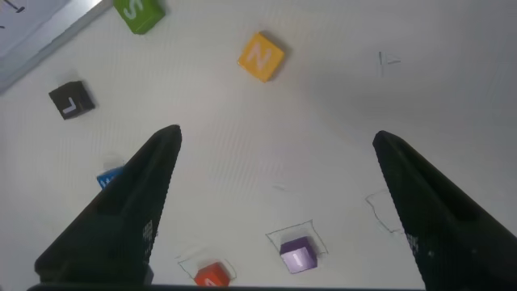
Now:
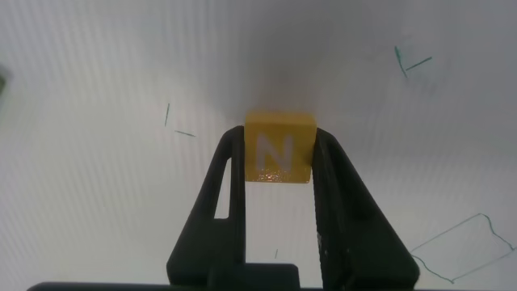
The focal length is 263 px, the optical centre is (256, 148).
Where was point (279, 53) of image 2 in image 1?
[314, 37]
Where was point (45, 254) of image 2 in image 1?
[131, 130]
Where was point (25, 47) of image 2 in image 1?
[184, 0]
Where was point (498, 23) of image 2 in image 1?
[434, 50]
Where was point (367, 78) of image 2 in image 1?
[359, 63]
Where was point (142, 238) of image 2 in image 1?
[196, 135]
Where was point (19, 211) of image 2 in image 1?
[132, 95]
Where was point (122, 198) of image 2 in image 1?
[196, 102]
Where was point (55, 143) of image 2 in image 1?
[173, 56]
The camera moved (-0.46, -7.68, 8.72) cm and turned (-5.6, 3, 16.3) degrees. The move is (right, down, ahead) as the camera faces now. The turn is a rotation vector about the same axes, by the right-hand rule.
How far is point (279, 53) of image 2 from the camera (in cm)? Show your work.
Same point in image 1: (314, 37)
Lens distortion: small
With the camera's turn undone = (314, 37) rotated by (5.6, -3, -16.3) degrees = (264, -4)
Shift in y = -4 − 53 = -57 px
Pixels from centre = -4 − 148 = -152 px
Depth = (focal length × move down − pixels from centre × move ahead) / shift = (263 × (-7.68) − (-152) × 8.72) / (-57) = (-2019.84 − (-1325.44)) / (-57) = -694.4 / (-57) = 12.2 cm
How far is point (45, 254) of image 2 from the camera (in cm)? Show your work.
Same point in image 1: (131, 130)
Lens distortion: small
With the camera's turn undone = (131, 130) rotated by (5.6, -3, -16.3) degrees = (109, 143)
Shift in y = 143 − 254 = -111 px
Pixels from centre = 143 − 148 = -5 px
Depth = (focal length × move down − pixels from centre × move ahead) / shift = (263 × (-7.68) − (-5) × 8.72) / (-111) = (-2019.84 − (-43.6)) / (-111) = -1976.24 / (-111) = 17.8 cm
